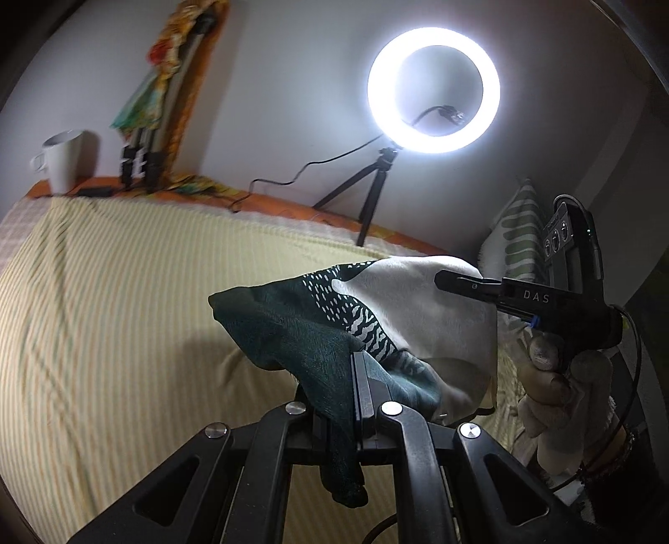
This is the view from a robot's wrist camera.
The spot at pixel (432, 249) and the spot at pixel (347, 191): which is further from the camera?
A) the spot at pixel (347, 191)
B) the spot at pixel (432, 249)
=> B
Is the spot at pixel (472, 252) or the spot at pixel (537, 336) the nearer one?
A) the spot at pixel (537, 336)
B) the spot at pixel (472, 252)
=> A
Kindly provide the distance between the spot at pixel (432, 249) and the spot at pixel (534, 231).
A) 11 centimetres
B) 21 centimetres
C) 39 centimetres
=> C
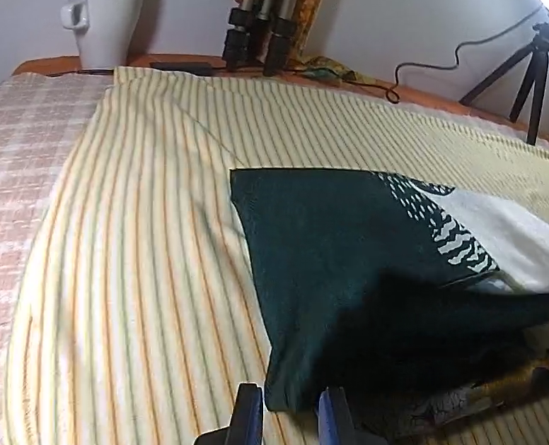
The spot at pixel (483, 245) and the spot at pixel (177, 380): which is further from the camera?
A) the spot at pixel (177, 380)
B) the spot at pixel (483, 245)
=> B
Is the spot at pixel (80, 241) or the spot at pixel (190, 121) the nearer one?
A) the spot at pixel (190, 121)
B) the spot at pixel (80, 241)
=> B
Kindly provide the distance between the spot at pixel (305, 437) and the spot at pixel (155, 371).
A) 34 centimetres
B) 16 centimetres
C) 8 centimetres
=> C
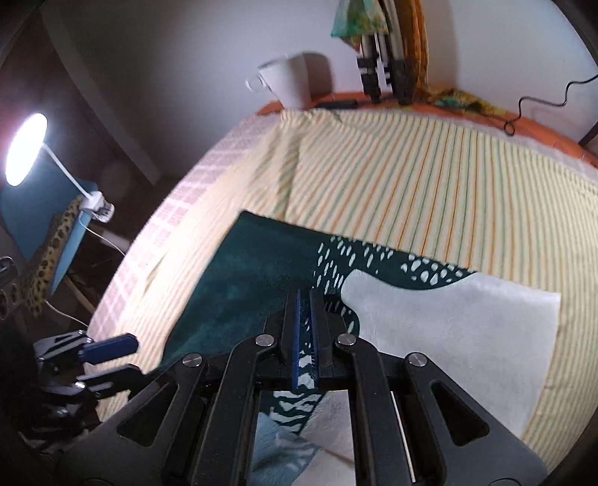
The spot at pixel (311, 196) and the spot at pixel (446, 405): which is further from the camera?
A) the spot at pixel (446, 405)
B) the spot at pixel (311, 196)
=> B
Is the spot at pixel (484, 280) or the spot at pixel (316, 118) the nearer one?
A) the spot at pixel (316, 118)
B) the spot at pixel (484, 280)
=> B
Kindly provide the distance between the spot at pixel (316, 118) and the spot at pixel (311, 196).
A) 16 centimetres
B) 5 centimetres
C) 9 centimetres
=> A
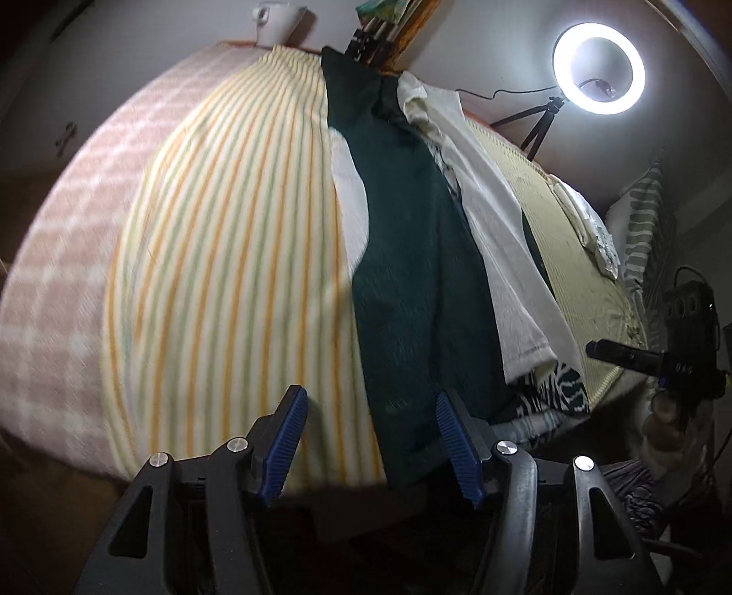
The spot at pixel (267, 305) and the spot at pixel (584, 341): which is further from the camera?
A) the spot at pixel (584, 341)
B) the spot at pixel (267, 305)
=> A
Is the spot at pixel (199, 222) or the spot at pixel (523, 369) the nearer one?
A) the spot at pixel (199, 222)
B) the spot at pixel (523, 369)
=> A
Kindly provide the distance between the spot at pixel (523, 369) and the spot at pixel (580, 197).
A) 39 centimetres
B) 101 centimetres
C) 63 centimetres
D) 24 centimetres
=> C
